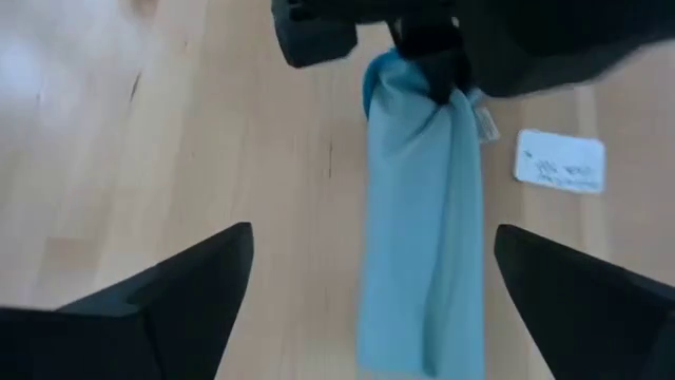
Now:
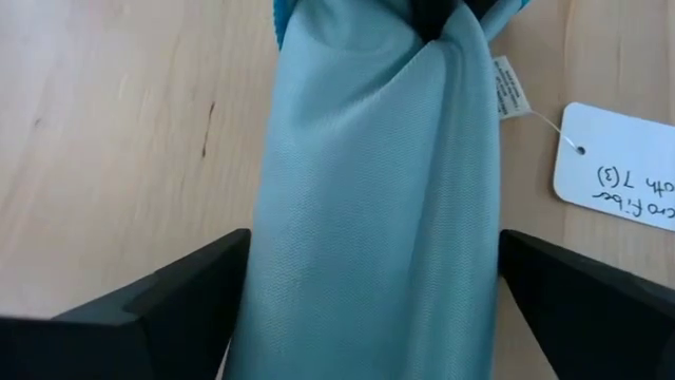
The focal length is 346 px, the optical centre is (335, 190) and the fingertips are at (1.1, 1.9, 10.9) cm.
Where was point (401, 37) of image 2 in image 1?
[427, 105]
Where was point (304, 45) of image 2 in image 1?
[380, 116]
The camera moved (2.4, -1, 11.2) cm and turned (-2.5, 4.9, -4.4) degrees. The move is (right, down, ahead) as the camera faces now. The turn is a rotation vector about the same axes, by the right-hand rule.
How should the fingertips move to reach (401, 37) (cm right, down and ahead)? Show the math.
In image 1: (427, 105)
Lens distortion: small
With the camera's turn undone = (427, 105) rotated by (2.5, -4.9, 4.4) degrees = (404, 97)
Parallax in y = 97 − 37 = 60 px
Pixels from centre = 97 − 190 = -93 px
Depth = (focal length × move down − pixels from centre × move ahead) ÷ parallax = (346 × (-1) − (-93) × 11.2) ÷ 60 = (-346 − (-1041.6)) ÷ 60 = 695.6 ÷ 60 = 11.6 cm
Right of the camera = (x − centre x) × depth ÷ focal length = (401 − 335) × 11.6 ÷ 346 = 2.2 cm
Down from the camera = (y − centre y) × depth ÷ focal length = (37 − 190) × 11.6 ÷ 346 = -5.1 cm
Offset = (right, down, depth) − fingertips = (2.2, -5.1, 11.6) − (1.1, 1.9, 10.9) = (1.1, -7.0, 0.7) cm
Between the fingers? no
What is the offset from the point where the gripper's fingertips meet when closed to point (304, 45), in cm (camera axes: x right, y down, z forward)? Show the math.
In image 1: (380, 116)
Lens distortion: small
With the camera's turn undone = (380, 116) rotated by (2.5, -4.9, 4.4) degrees = (357, 103)
Parallax in y = 103 − 45 = 58 px
Pixels from centre = 103 − 190 = -87 px
Depth = (focal length × move down − pixels from centre × move ahead) ÷ parallax = (346 × (-1) − (-87) × 11.2) ÷ 58 = (-346 − (-974.4)) ÷ 58 = 628.4 ÷ 58 = 10.8 cm
Right of the camera = (x − centre x) × depth ÷ focal length = (304 − 335) × 10.8 ÷ 346 = -1.0 cm
Down from the camera = (y − centre y) × depth ÷ focal length = (45 − 190) × 10.8 ÷ 346 = -4.5 cm
Offset = (right, down, depth) − fingertips = (-1.0, -4.5, 10.8) − (1.1, 1.9, 10.9) = (-2.1, -6.4, -0.1) cm
Between the fingers? no
